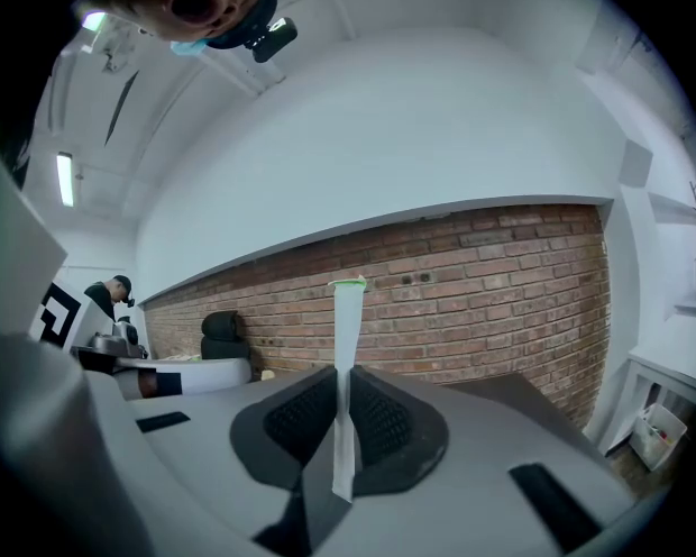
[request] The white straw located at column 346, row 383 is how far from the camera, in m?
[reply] 0.102 metres.
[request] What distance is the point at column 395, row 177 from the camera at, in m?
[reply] 0.518 metres.
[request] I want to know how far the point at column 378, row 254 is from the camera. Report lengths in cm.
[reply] 65.9 centimetres.
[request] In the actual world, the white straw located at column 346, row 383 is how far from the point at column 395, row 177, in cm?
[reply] 60.6 centimetres.
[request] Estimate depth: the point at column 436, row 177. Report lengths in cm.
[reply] 47.7 centimetres.
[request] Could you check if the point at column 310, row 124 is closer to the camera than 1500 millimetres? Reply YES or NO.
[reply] YES.
